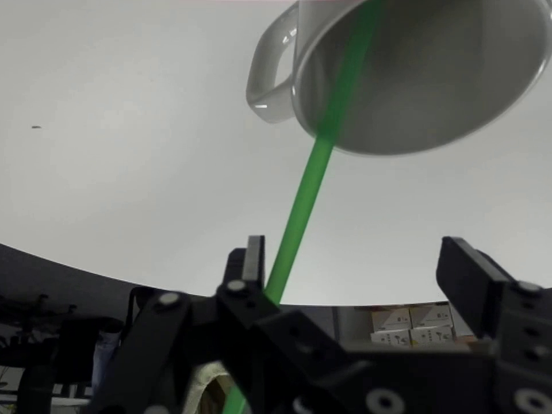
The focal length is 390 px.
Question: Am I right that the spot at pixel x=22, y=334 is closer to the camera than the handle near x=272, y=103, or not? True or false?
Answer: False

